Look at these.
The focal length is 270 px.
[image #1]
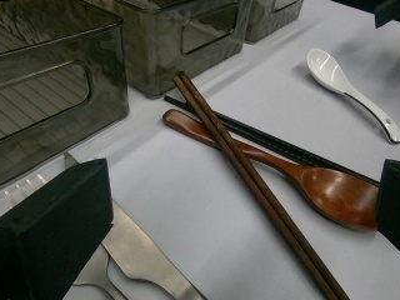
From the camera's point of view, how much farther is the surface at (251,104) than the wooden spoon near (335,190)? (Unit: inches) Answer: 3.0
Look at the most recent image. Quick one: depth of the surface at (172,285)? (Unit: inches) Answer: 5.5
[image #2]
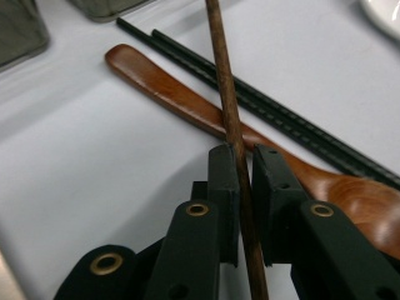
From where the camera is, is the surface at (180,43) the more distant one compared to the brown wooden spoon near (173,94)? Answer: yes
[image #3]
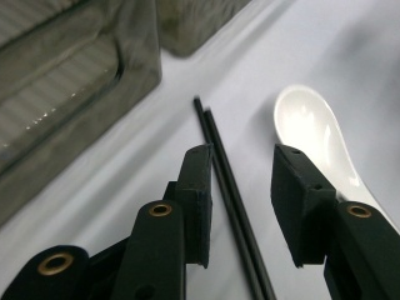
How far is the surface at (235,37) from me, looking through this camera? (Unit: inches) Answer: 8.4
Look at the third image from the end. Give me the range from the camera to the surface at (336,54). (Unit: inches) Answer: 13.7
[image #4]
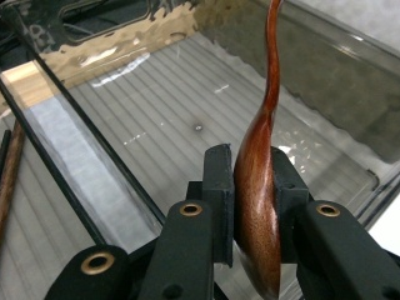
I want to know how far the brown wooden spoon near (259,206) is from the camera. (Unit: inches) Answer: 3.0
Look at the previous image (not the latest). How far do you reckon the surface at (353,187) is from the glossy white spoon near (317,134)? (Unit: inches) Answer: 1.5
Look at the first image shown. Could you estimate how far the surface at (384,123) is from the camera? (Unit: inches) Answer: 9.4
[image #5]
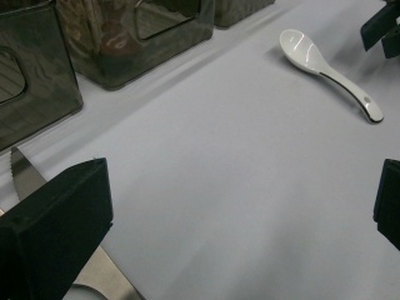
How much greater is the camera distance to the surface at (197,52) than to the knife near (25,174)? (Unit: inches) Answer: 4.8
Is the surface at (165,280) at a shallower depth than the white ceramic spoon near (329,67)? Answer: yes
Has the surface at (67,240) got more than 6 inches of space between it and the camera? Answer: no
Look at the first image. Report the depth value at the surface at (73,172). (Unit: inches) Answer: 3.1
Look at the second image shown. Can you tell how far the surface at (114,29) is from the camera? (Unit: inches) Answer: 5.9
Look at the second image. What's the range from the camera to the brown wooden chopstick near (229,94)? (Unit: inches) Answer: 4.6
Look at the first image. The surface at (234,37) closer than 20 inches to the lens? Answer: yes
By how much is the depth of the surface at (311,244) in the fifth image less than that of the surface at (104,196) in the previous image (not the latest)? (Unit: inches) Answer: 1.8
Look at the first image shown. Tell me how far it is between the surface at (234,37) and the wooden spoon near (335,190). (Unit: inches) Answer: 7.8
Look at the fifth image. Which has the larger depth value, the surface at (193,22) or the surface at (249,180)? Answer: surface at (193,22)
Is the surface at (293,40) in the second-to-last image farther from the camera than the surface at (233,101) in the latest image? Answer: no
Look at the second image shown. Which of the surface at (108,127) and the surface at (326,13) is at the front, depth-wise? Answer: surface at (108,127)
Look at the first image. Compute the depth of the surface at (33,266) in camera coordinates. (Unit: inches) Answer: 2.3
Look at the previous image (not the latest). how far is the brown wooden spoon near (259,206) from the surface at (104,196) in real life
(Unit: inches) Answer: 5.7
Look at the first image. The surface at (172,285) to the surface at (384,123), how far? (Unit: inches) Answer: 9.0
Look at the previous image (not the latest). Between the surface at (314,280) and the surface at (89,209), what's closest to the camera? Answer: surface at (314,280)
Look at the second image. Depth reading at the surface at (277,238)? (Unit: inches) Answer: 2.9
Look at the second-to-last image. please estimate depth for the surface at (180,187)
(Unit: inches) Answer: 7.7
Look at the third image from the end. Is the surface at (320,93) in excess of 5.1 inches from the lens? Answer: yes
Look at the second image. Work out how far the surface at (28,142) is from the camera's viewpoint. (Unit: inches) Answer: 4.5
